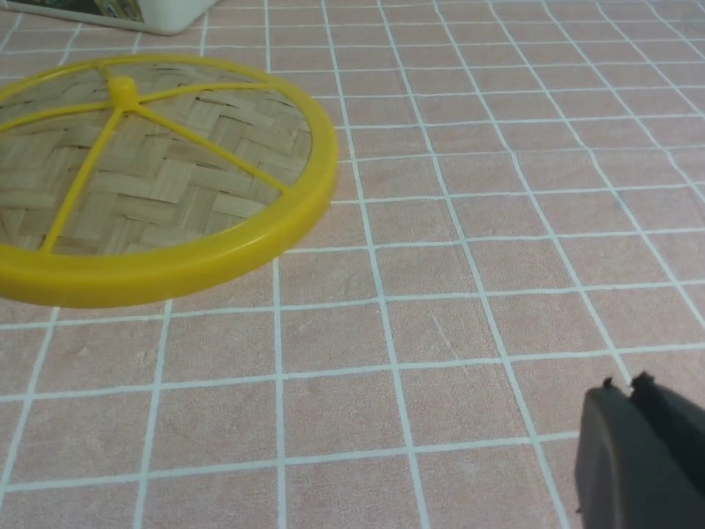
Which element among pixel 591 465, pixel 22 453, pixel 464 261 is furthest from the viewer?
pixel 464 261

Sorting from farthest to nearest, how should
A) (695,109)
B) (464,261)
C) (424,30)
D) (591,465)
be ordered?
(424,30) → (695,109) → (464,261) → (591,465)

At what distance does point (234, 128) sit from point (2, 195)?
0.118m

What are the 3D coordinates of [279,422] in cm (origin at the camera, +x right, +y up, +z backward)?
(-2.8, -6.1, -25.7)

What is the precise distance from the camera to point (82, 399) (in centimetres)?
26.4

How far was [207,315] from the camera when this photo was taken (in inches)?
11.76

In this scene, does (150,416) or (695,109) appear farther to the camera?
(695,109)

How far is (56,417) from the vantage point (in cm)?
25.7

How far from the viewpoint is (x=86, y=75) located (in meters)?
0.413

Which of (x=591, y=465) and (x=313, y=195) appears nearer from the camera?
(x=591, y=465)

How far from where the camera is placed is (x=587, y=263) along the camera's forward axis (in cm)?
32.8

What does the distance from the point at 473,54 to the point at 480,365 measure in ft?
1.003

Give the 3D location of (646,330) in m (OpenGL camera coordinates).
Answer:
(0.131, -0.030, -0.295)

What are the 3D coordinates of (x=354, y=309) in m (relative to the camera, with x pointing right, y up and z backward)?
(0.001, -0.021, -0.302)

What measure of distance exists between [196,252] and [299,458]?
0.110 meters

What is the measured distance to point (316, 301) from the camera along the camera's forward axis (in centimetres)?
30.6

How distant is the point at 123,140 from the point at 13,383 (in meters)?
0.133

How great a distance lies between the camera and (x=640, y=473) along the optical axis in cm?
8.4

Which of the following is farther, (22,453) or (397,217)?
(397,217)

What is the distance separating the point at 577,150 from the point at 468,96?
0.290ft

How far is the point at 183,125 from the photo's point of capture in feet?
1.171

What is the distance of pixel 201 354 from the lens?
28.1cm

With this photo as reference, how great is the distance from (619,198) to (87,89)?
30.6 centimetres
